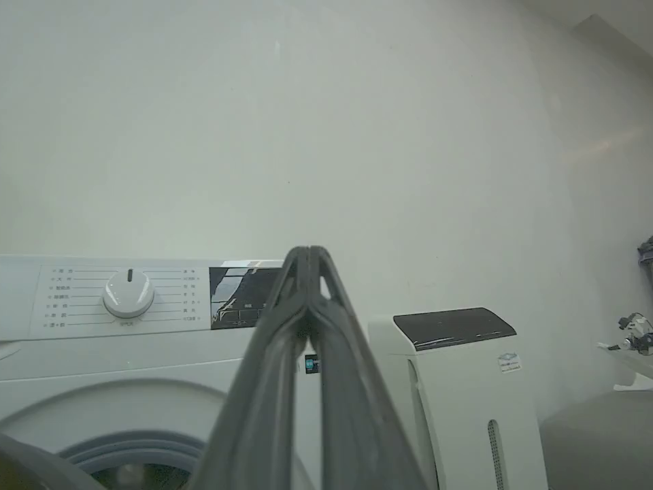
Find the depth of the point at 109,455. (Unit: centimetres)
It's 35.9 centimetres away.
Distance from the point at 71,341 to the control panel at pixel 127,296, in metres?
~0.076 metres
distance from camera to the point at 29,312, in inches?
Somewhere near 13.9 inches.
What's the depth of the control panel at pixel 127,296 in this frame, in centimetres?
It's 39.0 centimetres away.
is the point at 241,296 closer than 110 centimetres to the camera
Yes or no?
Yes
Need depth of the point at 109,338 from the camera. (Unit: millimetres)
Depth: 379 millimetres.
